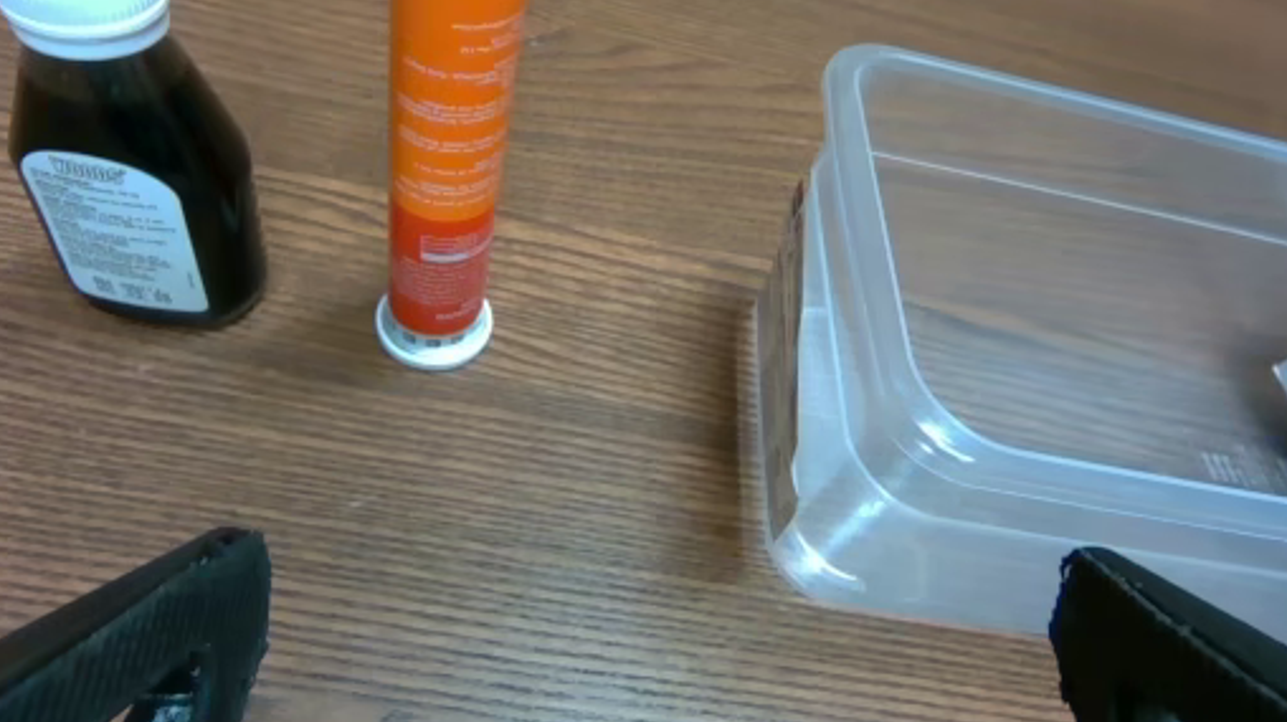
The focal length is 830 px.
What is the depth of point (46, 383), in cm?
21.3
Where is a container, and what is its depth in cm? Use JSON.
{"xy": [1070, 254], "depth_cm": 28.2}
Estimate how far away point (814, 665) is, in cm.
21.5
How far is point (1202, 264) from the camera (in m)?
0.284
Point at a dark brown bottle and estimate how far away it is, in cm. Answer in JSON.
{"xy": [130, 155], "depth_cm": 18.3}
